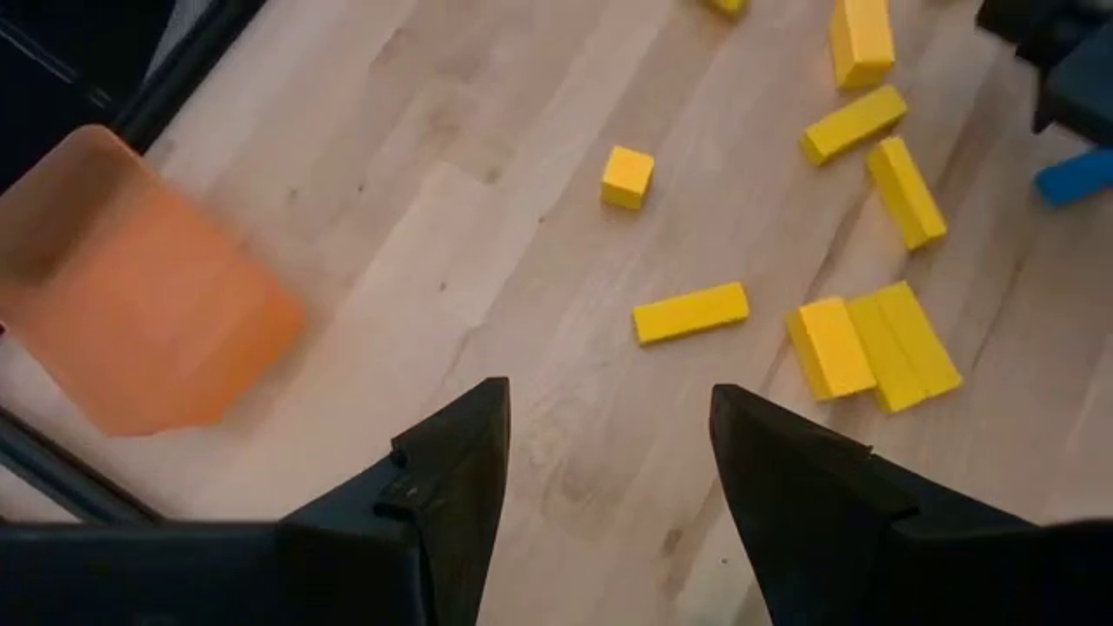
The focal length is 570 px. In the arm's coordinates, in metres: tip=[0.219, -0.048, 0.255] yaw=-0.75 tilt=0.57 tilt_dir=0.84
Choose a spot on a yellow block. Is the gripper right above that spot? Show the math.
Yellow block: at (689, 313)
Going straight down, the gripper lands at: (583, 438)
Error right in the image ≈ 0.071 m
Error up in the image ≈ 0.081 m
Image right, in the arm's axes = (cos(yaw), sin(yaw)) = (cos(-0.75), sin(-0.75)) = (0.732, -0.682)
Image up, in the arm's axes = (-sin(yaw), cos(yaw)) = (0.682, 0.732)
Move = error right × image right + error up × image up = 0.071 × (0.732, -0.682) + 0.081 × (0.682, 0.732) = (0.107, 0.011) m
Goal = tip + move = (0.219, -0.048) + (0.107, 0.011) = (0.326, -0.037) m
Distance to move = √(0.107² + 0.011²) = 0.108 m
Lined up (within 0.02 m)? 0.108 ≥ 0.02, so no
